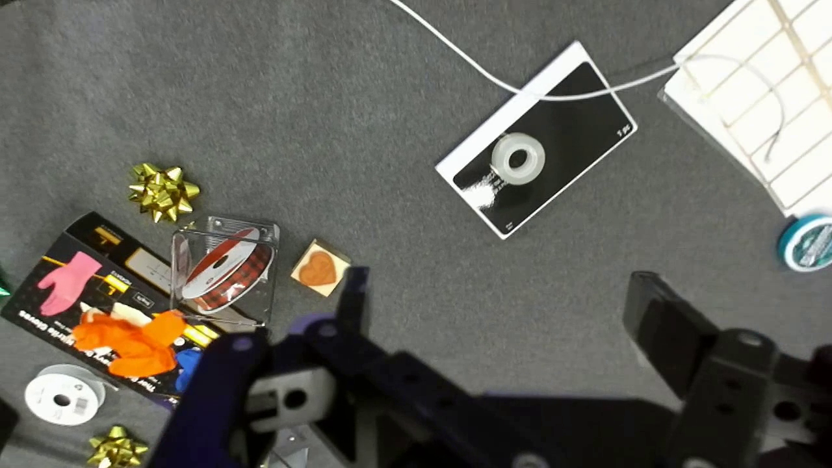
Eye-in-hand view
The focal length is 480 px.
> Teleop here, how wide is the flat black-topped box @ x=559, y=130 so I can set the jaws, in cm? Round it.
12cm.
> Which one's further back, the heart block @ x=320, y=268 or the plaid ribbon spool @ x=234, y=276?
The heart block.
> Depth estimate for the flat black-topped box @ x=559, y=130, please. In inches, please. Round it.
20in.
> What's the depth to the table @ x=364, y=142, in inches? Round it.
20in.
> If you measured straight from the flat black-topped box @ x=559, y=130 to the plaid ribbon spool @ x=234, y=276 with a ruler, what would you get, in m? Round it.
0.37m.
